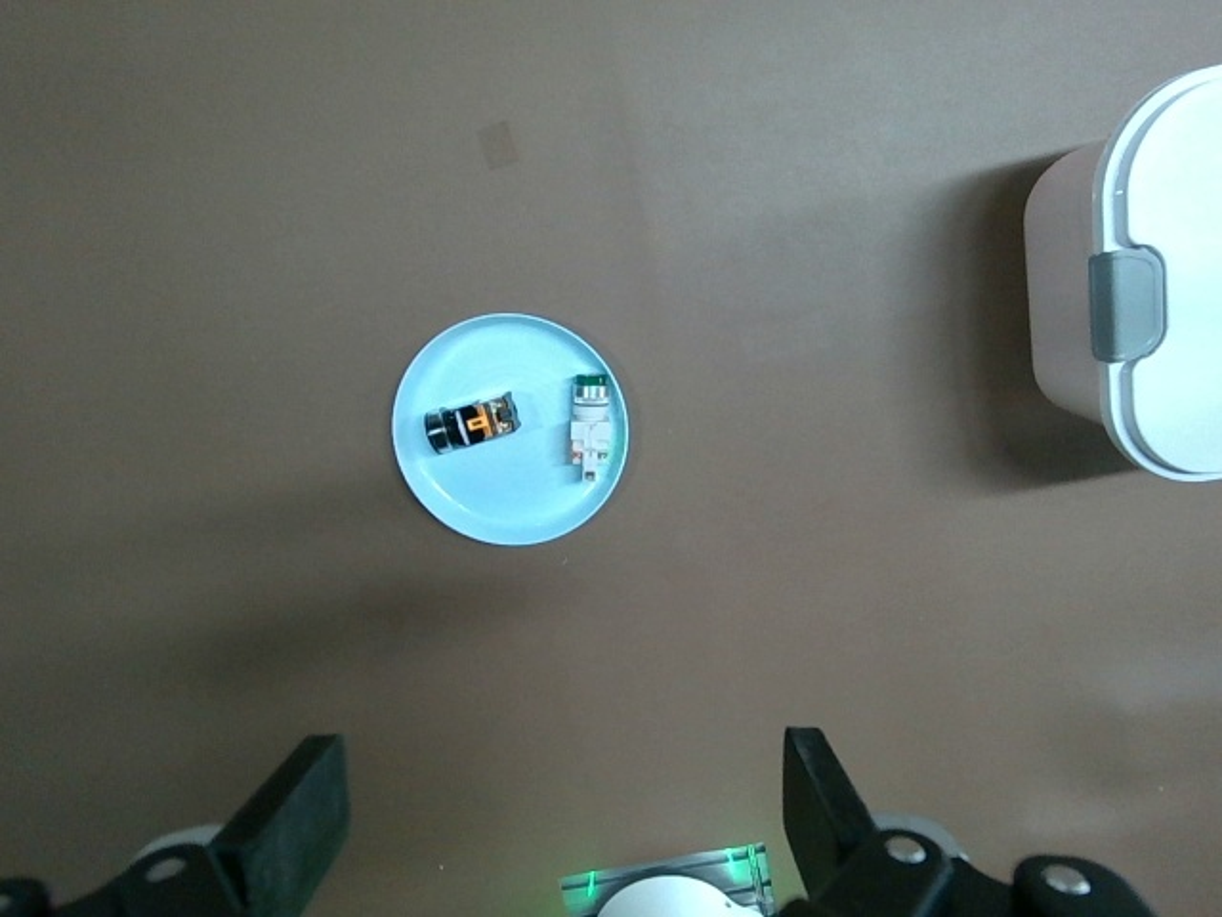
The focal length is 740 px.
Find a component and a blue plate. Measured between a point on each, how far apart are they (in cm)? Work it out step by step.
Component: pixel (451, 428), depth ≈ 56.6 cm
Blue plate: pixel (510, 488), depth ≈ 60.3 cm
Offset in the image plane ≈ 6.1 cm
Depth offset = 60.3 − 56.6 = 3.7 cm
Straight-line distance = √(offset in the image plane² + depth offset²) = √(6.1² + 3.7²) = 7.1 cm
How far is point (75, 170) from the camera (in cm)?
54.7
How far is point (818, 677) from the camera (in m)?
0.648
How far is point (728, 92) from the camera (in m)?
0.539
